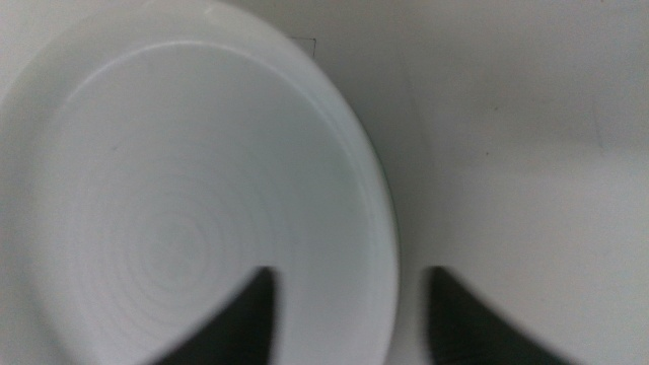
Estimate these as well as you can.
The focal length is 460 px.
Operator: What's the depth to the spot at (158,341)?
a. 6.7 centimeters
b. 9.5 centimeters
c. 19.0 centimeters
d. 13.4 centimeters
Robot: c
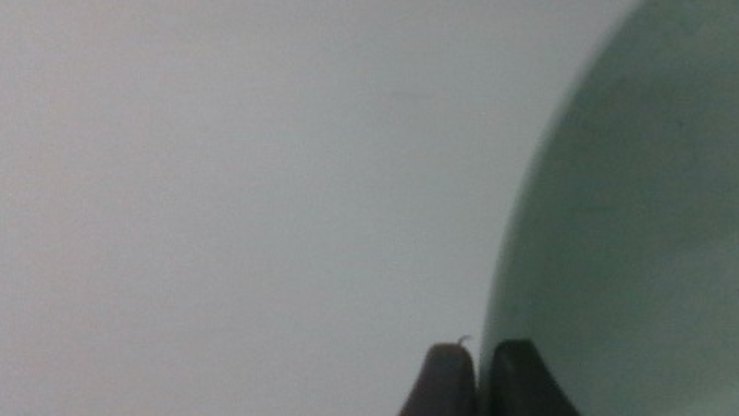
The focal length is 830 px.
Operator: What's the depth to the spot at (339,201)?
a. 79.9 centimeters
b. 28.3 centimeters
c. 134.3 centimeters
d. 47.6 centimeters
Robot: b
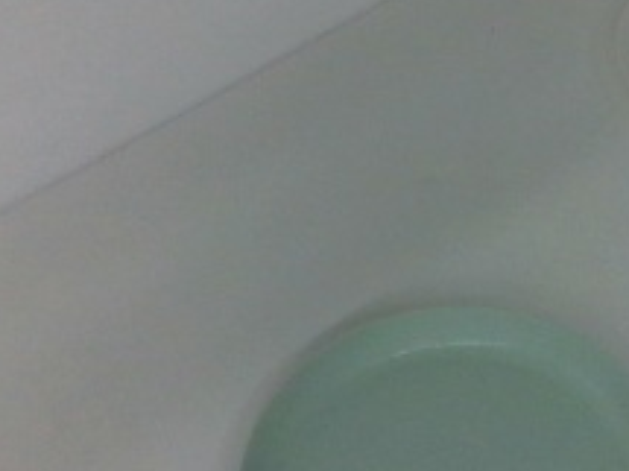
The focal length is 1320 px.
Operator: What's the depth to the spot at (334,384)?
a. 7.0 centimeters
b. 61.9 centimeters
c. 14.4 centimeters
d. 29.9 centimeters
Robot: b
